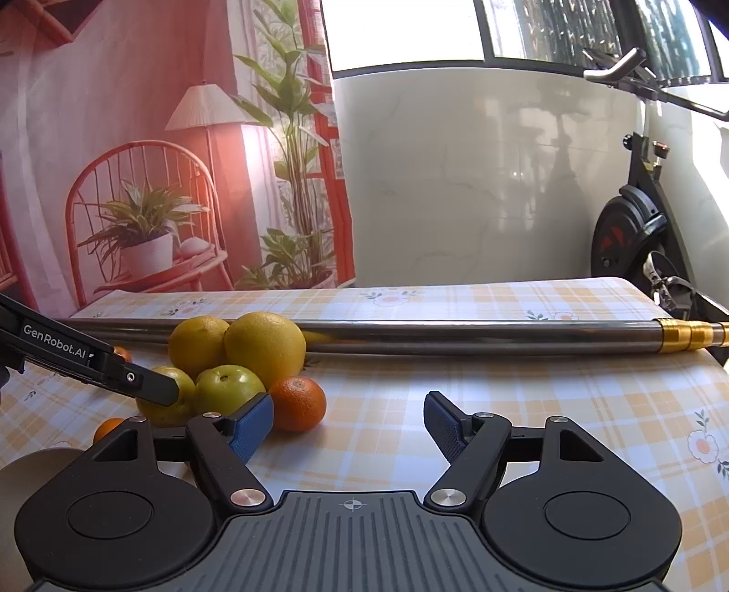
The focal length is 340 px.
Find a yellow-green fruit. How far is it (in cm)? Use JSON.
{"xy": [262, 342], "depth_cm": 23.0}
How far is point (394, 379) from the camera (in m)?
0.245
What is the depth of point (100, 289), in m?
0.650
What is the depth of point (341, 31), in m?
1.081
